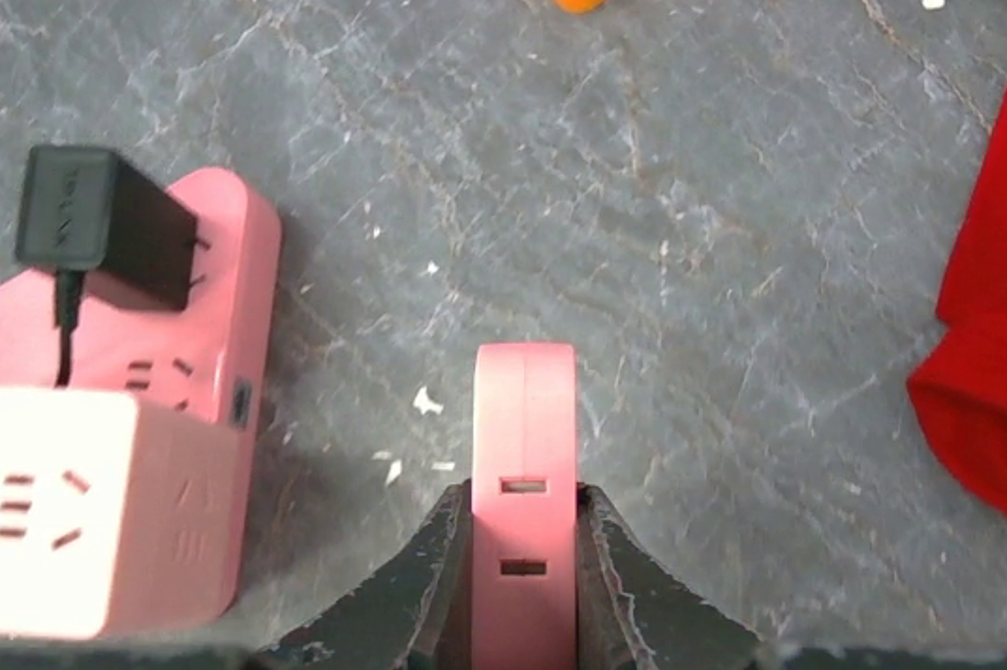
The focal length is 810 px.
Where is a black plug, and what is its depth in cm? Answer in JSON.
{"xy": [104, 228], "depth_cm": 21.5}
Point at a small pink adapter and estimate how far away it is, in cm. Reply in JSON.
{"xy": [66, 530], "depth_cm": 19.1}
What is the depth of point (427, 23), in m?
0.295
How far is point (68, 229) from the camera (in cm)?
21.5
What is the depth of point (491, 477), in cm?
12.7
